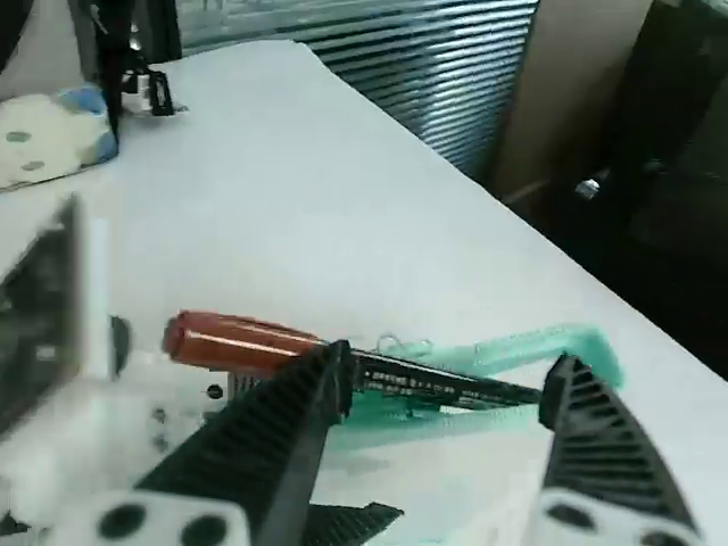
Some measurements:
What's the distance from my viewpoint to the surface at [700, 510], in millimetres? No need to be exact. Format: JSON

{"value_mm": 359}

Where along the depth axis is the surface at [279, 232], counting from the camera, in millimetres? No need to be exact. Format: JSON

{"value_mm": 441}

How far from the camera would you say the surface at [578, 496] is, in millimetres? No need to be exact. Format: JSON

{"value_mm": 80}

Relative to the surface at [651, 476], how far back does the surface at [275, 242] sit, in millimetres? No need to be exact. Format: JSON

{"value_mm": 349}

which is nearer, the surface at [487, 480] or the surface at [360, 266]
Format: JSON

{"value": "surface at [487, 480]"}

